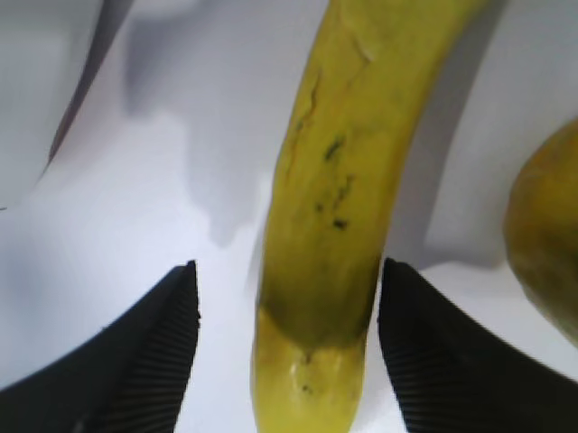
How far must the arm move sideways so the gripper is aligned with the banana at 377,53?
A. left: 21 millimetres B. right: 21 millimetres
-> B
Work out how far the banana at 377,53 is from the camera's viewpoint.
A. 99 millimetres B. 56 millimetres
-> A
